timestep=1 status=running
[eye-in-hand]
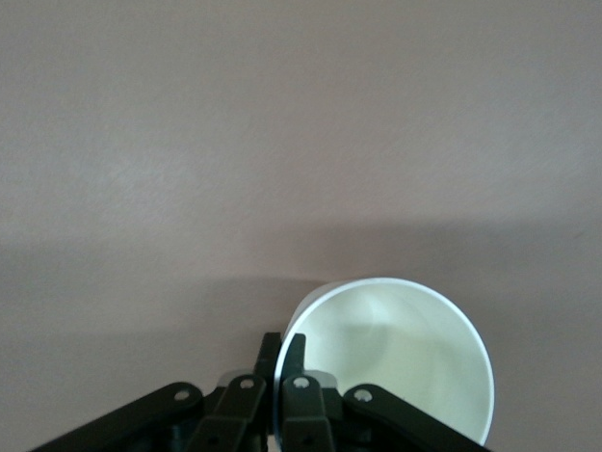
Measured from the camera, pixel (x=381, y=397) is eleven centimetres away.
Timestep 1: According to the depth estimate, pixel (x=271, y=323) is twenty-two centimetres from the camera.
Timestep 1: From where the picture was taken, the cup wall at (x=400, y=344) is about twenty centimetres away.
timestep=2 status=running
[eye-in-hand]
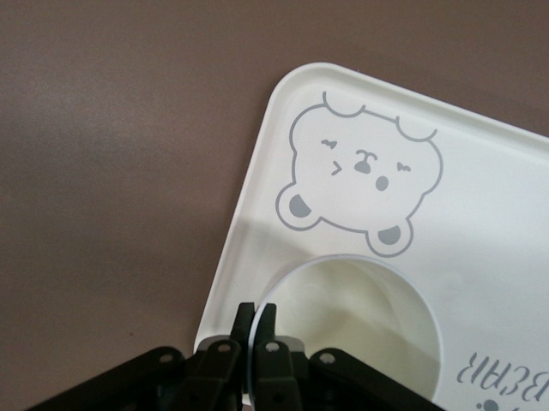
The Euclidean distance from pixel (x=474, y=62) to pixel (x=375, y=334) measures nineteen centimetres.
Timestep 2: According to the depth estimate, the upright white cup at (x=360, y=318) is twenty centimetres from the camera.
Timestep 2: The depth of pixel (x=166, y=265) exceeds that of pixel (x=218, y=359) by eleven centimetres.
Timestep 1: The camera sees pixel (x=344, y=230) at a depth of twenty-two centimetres.
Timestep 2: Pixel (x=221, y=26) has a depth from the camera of twenty-one centimetres.
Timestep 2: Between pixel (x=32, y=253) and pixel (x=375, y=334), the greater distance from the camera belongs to pixel (x=32, y=253).
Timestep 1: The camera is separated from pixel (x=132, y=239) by twenty-two centimetres.
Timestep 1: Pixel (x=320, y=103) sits twenty-two centimetres from the camera.
